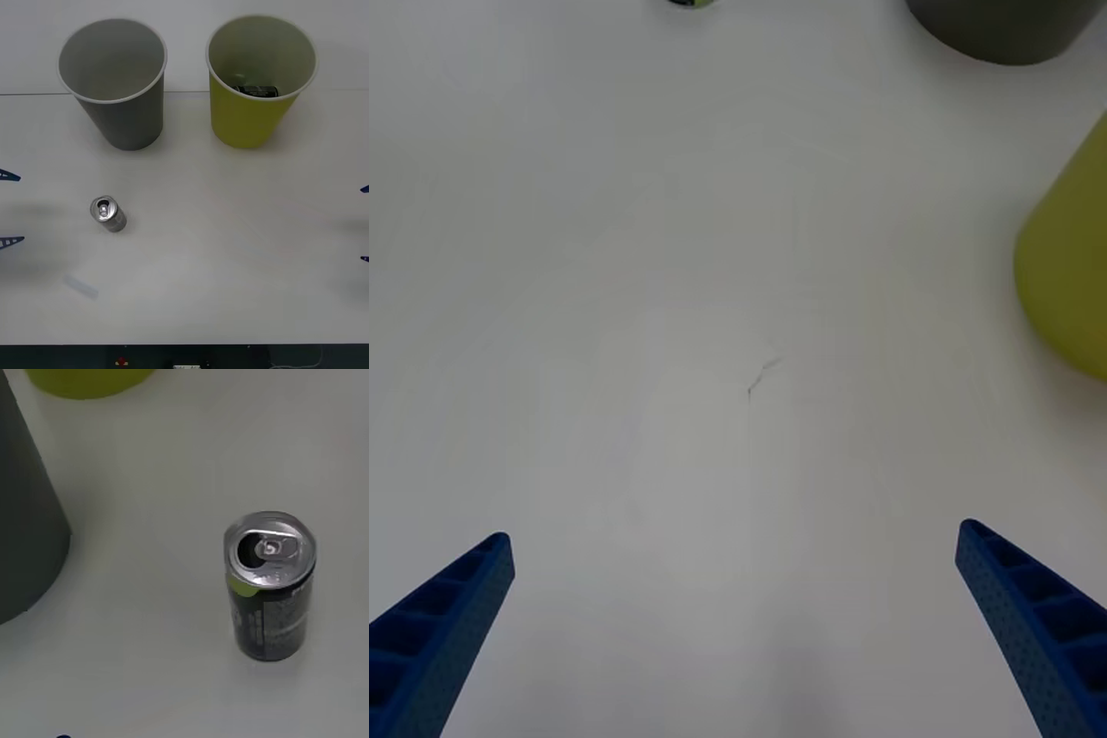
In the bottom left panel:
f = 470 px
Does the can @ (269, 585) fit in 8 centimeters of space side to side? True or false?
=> True.
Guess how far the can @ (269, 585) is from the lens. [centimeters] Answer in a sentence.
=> Along the camera's viewing axis, the can @ (269, 585) is 25.0 centimeters out.
